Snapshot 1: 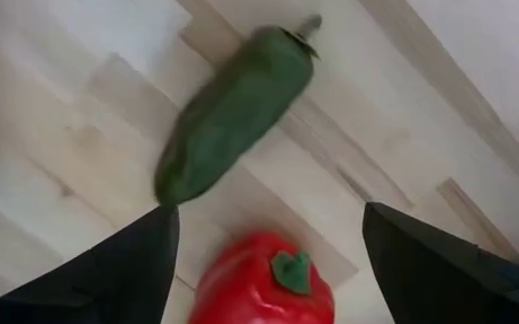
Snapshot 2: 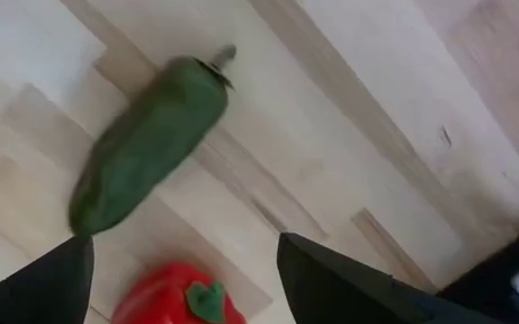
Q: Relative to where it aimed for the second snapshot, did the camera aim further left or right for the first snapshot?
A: left
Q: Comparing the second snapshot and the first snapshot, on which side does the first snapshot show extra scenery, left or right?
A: left
